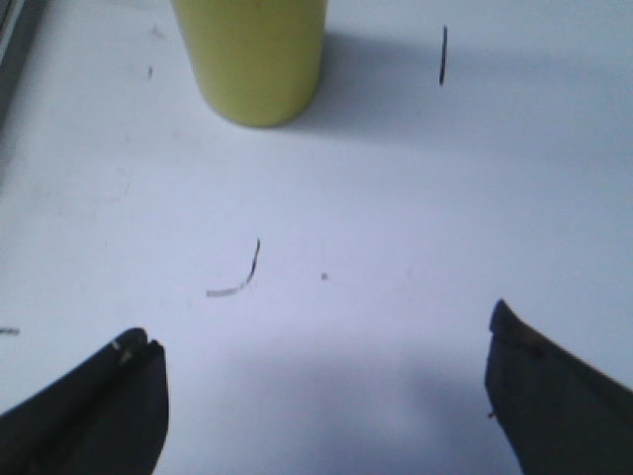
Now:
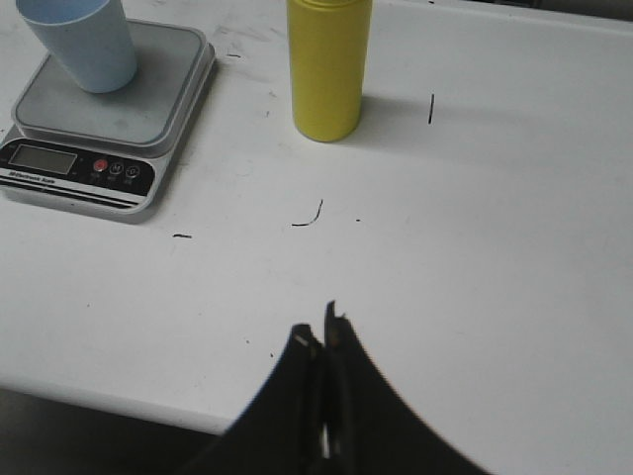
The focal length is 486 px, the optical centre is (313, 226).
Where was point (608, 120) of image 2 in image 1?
out of view
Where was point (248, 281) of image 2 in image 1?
hidden
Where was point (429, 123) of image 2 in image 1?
[441, 83]
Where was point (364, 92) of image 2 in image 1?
[327, 27]
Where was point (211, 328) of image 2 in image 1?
out of view
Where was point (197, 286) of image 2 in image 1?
hidden
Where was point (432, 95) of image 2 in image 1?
[445, 29]
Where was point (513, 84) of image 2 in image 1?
[577, 4]
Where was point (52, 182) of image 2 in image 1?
out of view
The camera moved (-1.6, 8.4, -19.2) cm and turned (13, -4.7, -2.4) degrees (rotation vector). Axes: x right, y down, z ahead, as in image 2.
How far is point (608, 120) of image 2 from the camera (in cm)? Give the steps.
In image 1: out of view, so can't triangulate
Estimated depth ≈ 46.3 cm
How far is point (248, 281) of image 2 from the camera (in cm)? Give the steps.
In image 1: hidden, so can't triangulate
Estimated depth ≈ 38.5 cm
